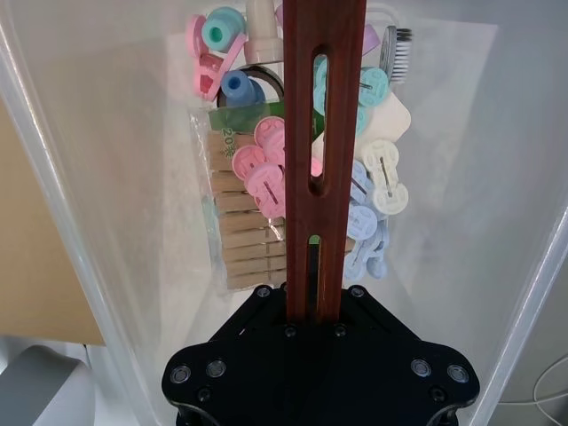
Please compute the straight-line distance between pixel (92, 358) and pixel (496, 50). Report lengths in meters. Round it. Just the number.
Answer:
0.77
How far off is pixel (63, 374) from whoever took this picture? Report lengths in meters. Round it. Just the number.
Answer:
0.52
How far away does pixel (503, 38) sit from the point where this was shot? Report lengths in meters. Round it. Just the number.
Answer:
0.31
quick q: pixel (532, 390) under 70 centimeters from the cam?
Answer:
no
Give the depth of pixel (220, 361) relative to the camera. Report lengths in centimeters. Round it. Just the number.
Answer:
11
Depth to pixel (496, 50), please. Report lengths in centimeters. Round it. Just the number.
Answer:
32
